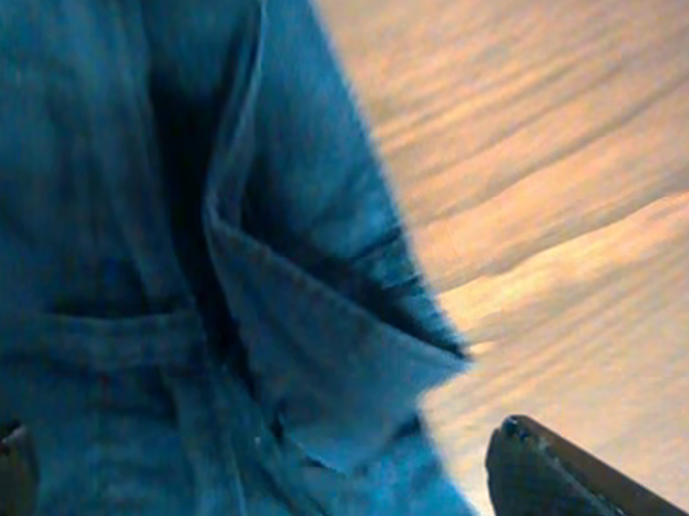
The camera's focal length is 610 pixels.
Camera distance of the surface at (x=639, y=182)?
approximately 245 mm

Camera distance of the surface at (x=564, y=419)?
approximately 224 mm

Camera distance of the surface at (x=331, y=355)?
approximately 142 mm

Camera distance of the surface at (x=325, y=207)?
approximately 167 mm

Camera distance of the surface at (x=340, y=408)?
approximately 149 mm

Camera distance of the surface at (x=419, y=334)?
approximately 167 mm

